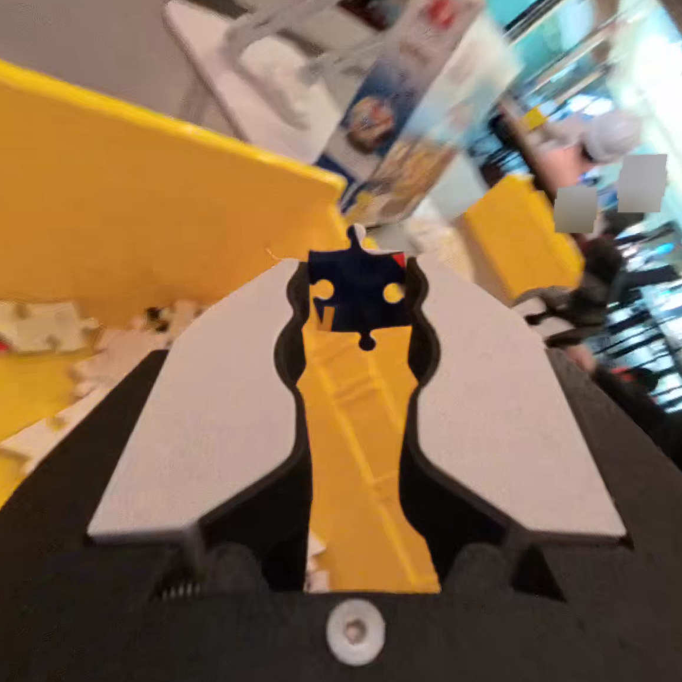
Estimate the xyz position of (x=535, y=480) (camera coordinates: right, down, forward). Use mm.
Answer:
(28, 20, 69)

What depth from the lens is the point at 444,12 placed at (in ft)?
0.993

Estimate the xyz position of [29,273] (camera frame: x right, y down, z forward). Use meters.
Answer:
(-0.115, -0.026, 0.179)

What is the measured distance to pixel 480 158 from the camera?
2929 mm

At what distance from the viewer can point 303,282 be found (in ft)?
0.388

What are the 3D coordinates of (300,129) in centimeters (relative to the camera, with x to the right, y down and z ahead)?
(-3.8, -20.9, 45.1)

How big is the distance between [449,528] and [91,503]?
0.050 metres

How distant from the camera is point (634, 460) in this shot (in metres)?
0.071

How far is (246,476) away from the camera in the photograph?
71mm

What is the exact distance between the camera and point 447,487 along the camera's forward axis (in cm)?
6.9

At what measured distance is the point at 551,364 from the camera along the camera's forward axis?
8.8 centimetres

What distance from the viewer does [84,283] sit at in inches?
7.89

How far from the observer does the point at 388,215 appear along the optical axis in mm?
457
